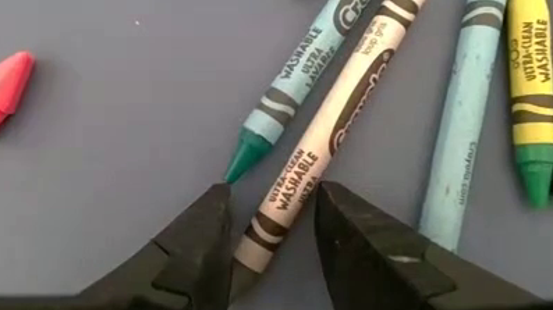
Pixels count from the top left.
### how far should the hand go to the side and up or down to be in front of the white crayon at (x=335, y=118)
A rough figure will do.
10mm to the right, 23mm up.

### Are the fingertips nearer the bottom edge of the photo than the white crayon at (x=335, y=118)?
Yes.

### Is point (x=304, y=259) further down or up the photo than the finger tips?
Down.

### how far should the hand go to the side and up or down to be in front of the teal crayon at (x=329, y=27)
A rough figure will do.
10mm to the right, 41mm up.

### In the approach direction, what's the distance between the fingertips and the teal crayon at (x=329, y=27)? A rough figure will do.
About 8mm.

